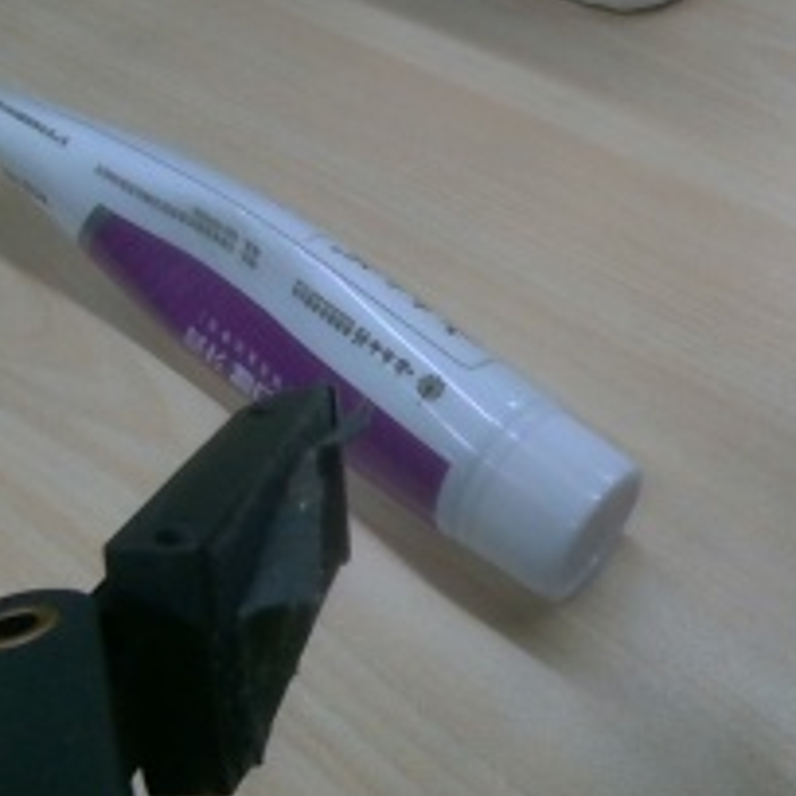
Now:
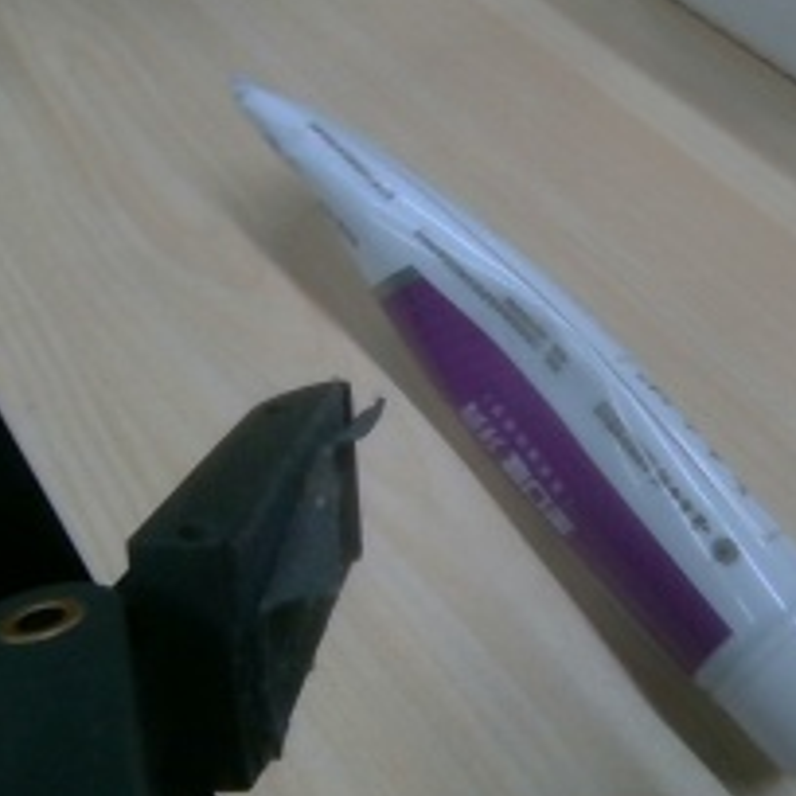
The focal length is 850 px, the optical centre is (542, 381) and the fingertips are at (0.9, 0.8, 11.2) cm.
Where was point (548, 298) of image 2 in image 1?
[234, 199]
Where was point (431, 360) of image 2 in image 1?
[144, 297]
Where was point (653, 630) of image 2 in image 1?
[393, 492]
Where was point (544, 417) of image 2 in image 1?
[255, 317]
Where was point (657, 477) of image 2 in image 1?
[357, 337]
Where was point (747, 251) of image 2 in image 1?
[483, 139]
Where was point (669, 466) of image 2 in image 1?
[365, 320]
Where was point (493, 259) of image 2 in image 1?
[174, 175]
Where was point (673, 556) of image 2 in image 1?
[384, 407]
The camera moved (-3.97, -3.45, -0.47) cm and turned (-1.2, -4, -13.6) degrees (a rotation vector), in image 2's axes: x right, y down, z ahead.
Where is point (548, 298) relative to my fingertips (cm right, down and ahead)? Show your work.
In image 1: (234, 199)
Lens distortion: small
Corrected for the turn = (234, 199) rotated by (1.2, 4, 13.6) degrees = (350, 125)
Parallax in x = 350 − 548 = -198 px
Pixels from centre = 350 − 542 = -192 px
Depth = (focal length × move right − pixels from centre × move ahead) / parallax = (850 × (-3.97) − (-192) × (-0.47)) / (-198) = (-3374.5 − 90.24) / (-198) = -3464.74 / (-198) = 17.5 cm
Right of the camera = (x − centre x) × depth / focal length = (548 − 542) × 17.5 / 850 = 0.1 cm
Down from the camera = (y − centre y) × depth / focal length = (298 − 381) × 17.5 / 850 = -1.7 cm
From the fingertips = (right, down, depth) − fingertips = (0.1, -1.7, 17.5) − (0.9, 0.8, 11.2) = (-0.8, -2.5, 6.3) cm
If I closed now, would that point be between the fingertips? no
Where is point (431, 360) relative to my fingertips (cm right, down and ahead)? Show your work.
In image 1: (144, 297)
Lens distortion: small
Corrected for the turn = (144, 297) rotated by (1.2, 4, 13.6) degrees = (244, 200)
Parallax in x = 244 − 431 = -187 px
Pixels from centre = 244 − 542 = -298 px
Depth = (focal length × move right − pixels from centre × move ahead) / parallax = (850 × (-3.97) − (-298) × (-0.47)) / (-187) = (-3374.5 − 140.06) / (-187) = -3514.56 / (-187) = 18.8 cm
Right of the camera = (x − centre x) × depth / focal length = (431 − 542) × 18.8 / 850 = -2.5 cm
Down from the camera = (y − centre y) × depth / focal length = (360 − 381) × 18.8 / 850 = -0.5 cm
From the fingertips = (right, down, depth) − fingertips = (-2.5, -0.5, 18.8) − (0.9, 0.8, 11.2) = (-3.4, -1.3, 7.6) cm
If I closed now, would that point be between the fingertips? no
